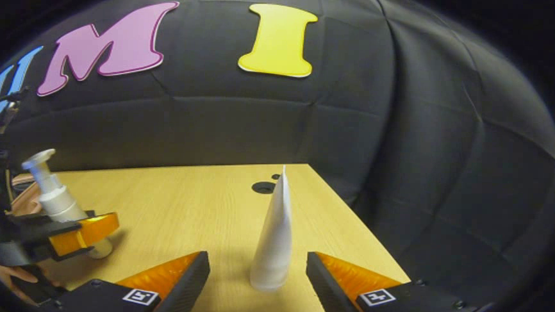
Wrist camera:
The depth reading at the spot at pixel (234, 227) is 24.2 cm.
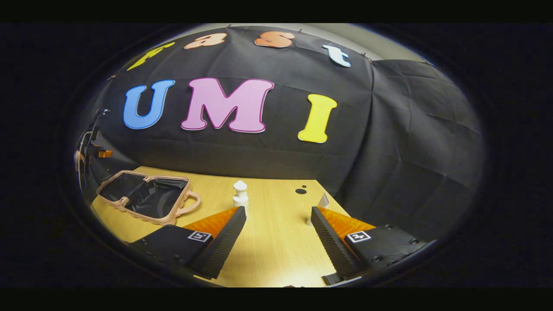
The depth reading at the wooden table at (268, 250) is 27.3 cm.
